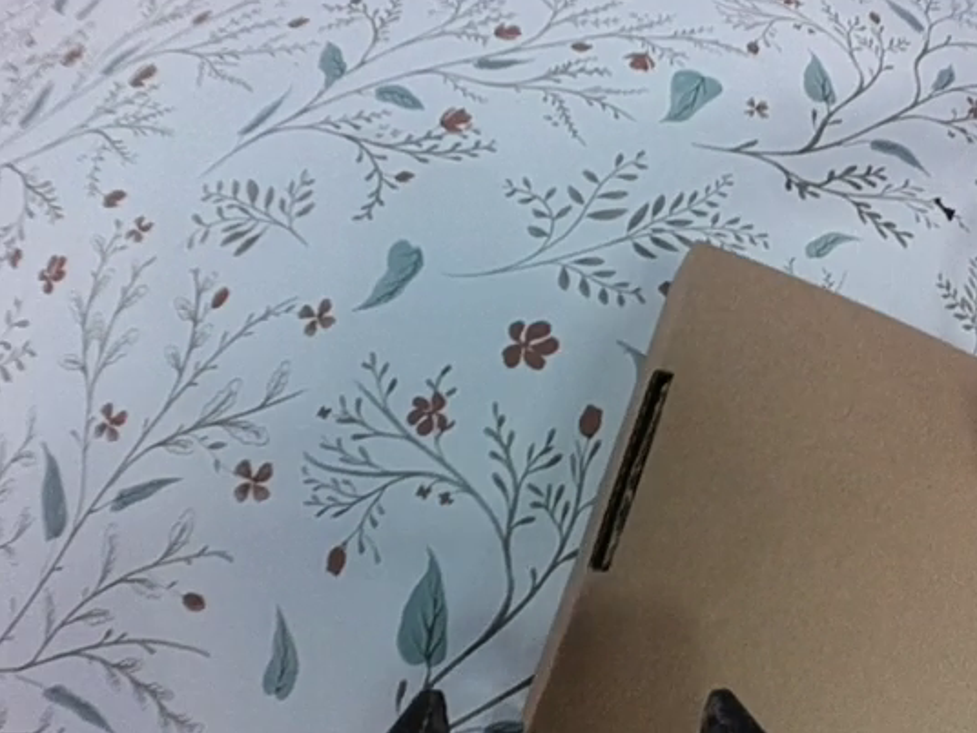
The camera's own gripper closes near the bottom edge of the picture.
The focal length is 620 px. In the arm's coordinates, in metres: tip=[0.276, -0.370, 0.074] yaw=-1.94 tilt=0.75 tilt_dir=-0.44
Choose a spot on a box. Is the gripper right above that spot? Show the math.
Box: at (861, 531)
Spot straight below the gripper: (566, 693)
Gap right in the image: about 0.072 m
Gap up in the image: about 0.035 m
Image right, in the arm's axes = (cos(yaw), sin(yaw)) = (cos(-1.94), sin(-1.94)) = (-0.361, -0.933)
Image up, in the arm's axes = (-sin(yaw), cos(yaw)) = (0.933, -0.361)
Move = gap right * image right + gap up * image up = 0.072 * (-0.361, -0.933) + 0.035 * (0.933, -0.361) = (0.007, -0.080) m
Target = tip + move = (0.276, -0.370) + (0.007, -0.080) = (0.283, -0.450) m
Length of the move = sqrt(0.007^2 + (-0.080)^2) = 0.080 m
Lined up (within 0.02 m)? 0.080 >= 0.02, so no
